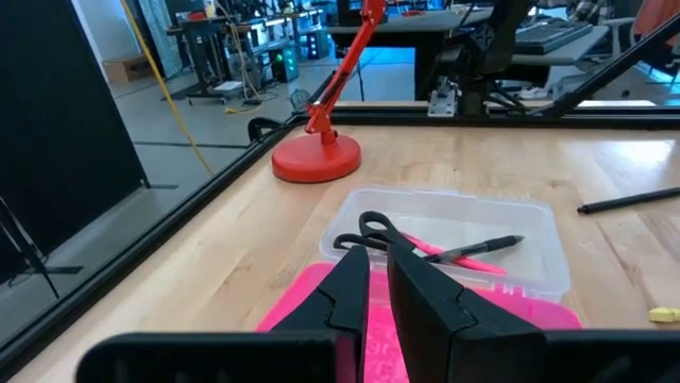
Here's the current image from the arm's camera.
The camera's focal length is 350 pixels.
Q1. hand lined up w/ the red desk lamp at (312, 159) to within 50 mm?
A1. no

Q2. How much reach is still needed along the approach axis to get level with the pen at (600, 206)? Reply in plain English.
A2. The approach-axis offset between the TCP and the pen at (600, 206) is 282 mm.

Q3. lateral offset of the pen at (600, 206) from the gripper fingers? Reply in plain English.
A3. The sideways correction needed to align the end effector with the pen at (600, 206) is 296 mm to the right.

